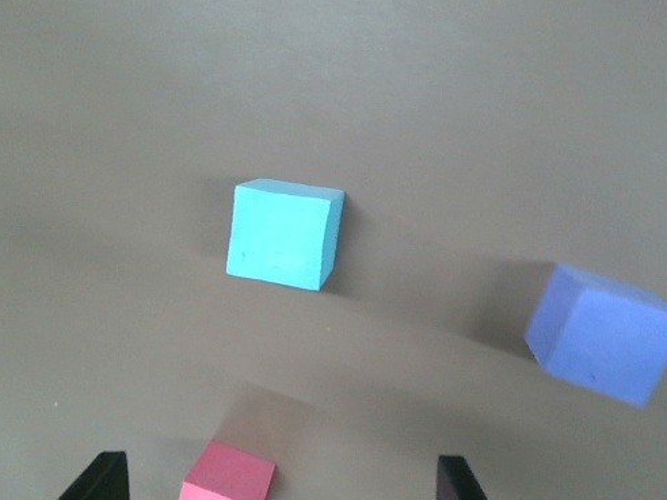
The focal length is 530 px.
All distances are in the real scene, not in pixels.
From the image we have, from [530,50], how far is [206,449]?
0.38 metres

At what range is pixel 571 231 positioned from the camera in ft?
1.18

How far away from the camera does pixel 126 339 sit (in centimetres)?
42.7

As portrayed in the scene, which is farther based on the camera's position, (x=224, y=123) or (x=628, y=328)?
(x=224, y=123)

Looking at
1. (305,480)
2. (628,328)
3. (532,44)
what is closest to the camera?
(628,328)

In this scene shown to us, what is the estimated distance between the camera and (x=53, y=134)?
15.76 inches

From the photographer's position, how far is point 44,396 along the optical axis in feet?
1.48

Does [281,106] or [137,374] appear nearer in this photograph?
[281,106]

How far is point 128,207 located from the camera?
0.40m

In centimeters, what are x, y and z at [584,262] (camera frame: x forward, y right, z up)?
(36.3, 17.3, -0.9)

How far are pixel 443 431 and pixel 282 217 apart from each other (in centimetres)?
21.4

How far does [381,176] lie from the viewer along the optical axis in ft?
1.22

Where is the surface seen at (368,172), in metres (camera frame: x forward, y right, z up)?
(0.373, 0.024, 0.054)

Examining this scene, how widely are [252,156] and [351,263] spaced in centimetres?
10.6

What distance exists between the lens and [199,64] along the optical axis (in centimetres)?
37.5

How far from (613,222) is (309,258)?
206 mm

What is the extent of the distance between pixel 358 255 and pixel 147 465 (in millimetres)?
269

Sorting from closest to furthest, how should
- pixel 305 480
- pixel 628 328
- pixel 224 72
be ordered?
pixel 628 328
pixel 224 72
pixel 305 480

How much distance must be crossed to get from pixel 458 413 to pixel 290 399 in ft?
0.43

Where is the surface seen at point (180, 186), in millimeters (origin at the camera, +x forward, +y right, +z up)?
(395, -115, 48)

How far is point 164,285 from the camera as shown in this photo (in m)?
0.41

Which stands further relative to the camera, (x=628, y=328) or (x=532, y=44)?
(x=532, y=44)

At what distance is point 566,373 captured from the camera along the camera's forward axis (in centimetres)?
31.8
